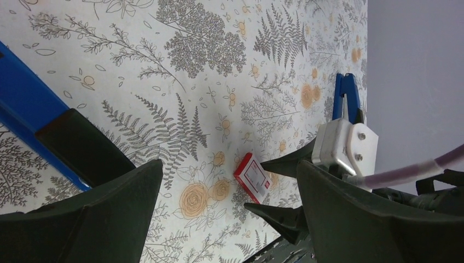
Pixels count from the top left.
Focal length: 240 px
Input: Looking at this frame, how far are the fingertips from the white-and-red box at pixel (253, 179)? [centimetres] Roughly is fine.
Output: 19 centimeters.
